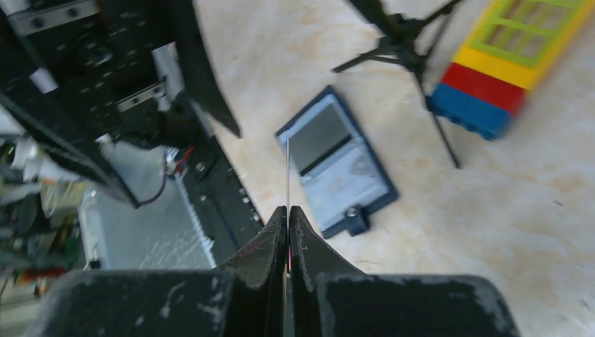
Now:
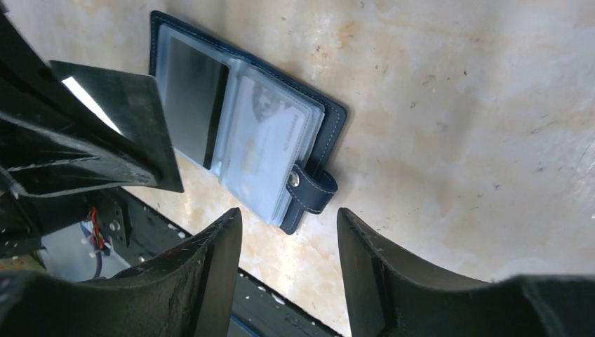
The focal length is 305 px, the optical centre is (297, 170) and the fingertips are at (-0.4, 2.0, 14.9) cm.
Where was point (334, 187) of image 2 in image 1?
[367, 228]
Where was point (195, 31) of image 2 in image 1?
[346, 108]
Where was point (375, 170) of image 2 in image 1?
[394, 232]
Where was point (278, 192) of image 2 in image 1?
[337, 212]
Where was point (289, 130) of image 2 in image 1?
[364, 188]
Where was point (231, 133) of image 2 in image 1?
[329, 168]
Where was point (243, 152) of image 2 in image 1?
[330, 182]
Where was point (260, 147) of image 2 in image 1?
[342, 185]
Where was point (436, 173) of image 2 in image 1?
[422, 251]
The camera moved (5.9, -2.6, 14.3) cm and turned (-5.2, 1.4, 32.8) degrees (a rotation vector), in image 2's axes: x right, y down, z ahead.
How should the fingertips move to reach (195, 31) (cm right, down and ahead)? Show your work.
Match in image 1: (346, 108)
Lens distortion: small
With the camera's turn undone = (346, 108) rotated by (5.2, -1.4, -32.8) degrees = (290, 65)
Disparity in x = 290 − 195 = 95 px
Pixels from centre = 290 − 297 = -7 px
Depth = (focal length × move right − pixels from centre × move ahead) ÷ disparity = (305 × 5.9 − (-7) × 14.3) ÷ 95 = (1799.5 − (-100.1)) ÷ 95 = 1899.6 ÷ 95 = 20.0 cm
Right of the camera = (x − centre x) × depth ÷ focal length = (195 − 297) × 20.0 ÷ 305 = -6.7 cm
Down from the camera = (y − centre y) × depth ÷ focal length = (31 − 170) × 20.0 ÷ 305 = -9.1 cm
From the fingertips = (right, down, depth) − fingertips = (-6.7, -9.1, 20.0) − (-0.4, 2.0, 14.9) = (-6.3, -11.1, 5.1) cm
Would closing now pinch that exact spot? no
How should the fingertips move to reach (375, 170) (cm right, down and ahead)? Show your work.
Match in image 1: (394, 232)
Lens distortion: small, but the parallax is too slight for a reliable depth
Depth by eye ≈ 17.4 cm
Right of the camera = (x − centre x) × depth ÷ focal length = (375 − 297) × 17.4 ÷ 305 = 4.4 cm
Down from the camera = (y − centre y) × depth ÷ focal length = (170 − 170) × 17.4 ÷ 305 = 0.0 cm
From the fingertips = (right, down, depth) − fingertips = (4.4, 0.0, 17.4) − (-0.4, 2.0, 14.9) = (4.8, -2.0, 2.5) cm
Would closing now pinch that exact spot? no
